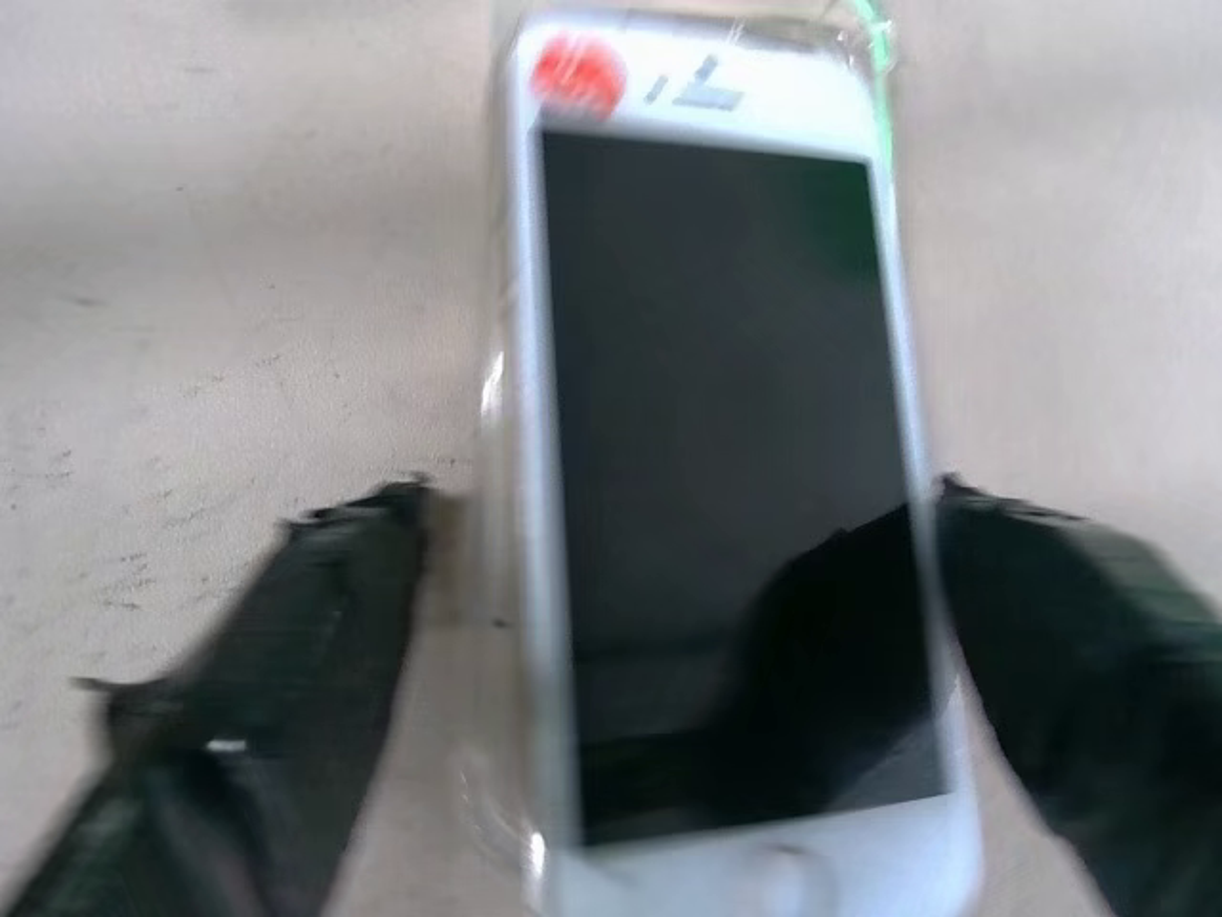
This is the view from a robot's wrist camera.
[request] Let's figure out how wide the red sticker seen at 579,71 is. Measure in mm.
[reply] 12 mm
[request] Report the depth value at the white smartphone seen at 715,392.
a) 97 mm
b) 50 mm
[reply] a
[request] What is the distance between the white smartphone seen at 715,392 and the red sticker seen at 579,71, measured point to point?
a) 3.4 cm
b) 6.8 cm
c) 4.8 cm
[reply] c
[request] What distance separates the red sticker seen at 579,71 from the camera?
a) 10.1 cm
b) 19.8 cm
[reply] a
